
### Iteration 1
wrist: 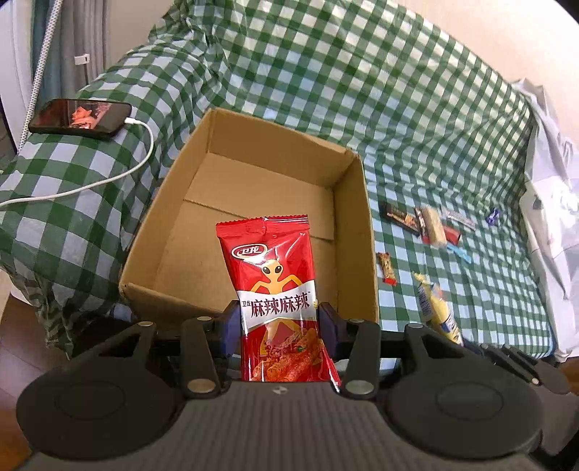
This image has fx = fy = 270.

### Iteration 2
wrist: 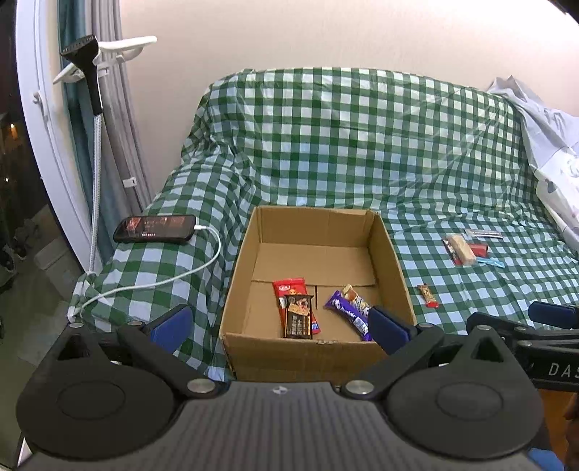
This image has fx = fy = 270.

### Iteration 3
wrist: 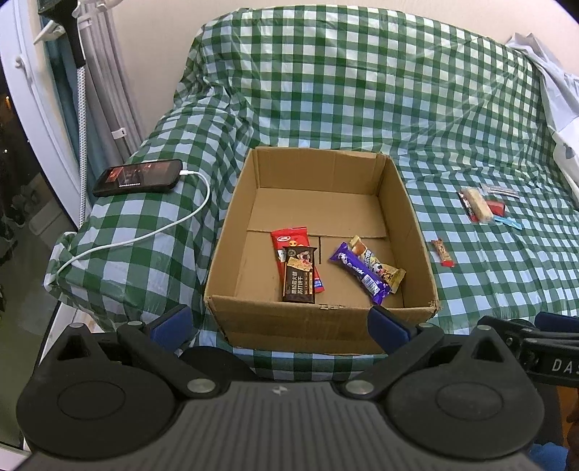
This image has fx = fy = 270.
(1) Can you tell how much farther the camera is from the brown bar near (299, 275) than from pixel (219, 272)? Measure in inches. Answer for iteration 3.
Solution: 2.2
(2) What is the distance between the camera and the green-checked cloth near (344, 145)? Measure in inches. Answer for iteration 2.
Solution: 31.4
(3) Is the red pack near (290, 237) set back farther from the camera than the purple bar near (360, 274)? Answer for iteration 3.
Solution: yes
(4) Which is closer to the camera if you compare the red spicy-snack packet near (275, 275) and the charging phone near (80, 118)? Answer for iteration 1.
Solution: red spicy-snack packet
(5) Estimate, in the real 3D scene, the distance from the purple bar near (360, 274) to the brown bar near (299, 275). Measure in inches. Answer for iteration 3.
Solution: 3.7
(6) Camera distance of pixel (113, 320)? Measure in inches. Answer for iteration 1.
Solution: 12.5
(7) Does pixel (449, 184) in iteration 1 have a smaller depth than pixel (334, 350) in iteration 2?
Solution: no
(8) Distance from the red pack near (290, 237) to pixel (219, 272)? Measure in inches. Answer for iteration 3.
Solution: 6.6
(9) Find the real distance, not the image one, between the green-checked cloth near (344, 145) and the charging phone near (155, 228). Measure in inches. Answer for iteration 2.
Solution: 24.2
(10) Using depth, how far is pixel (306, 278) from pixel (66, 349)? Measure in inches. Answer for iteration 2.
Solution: 20.3
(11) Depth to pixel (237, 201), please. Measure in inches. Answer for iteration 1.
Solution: 17.7
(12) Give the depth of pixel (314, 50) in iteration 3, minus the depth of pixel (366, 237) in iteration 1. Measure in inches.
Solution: 9.6
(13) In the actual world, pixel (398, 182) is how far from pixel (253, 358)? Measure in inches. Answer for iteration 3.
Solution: 15.1
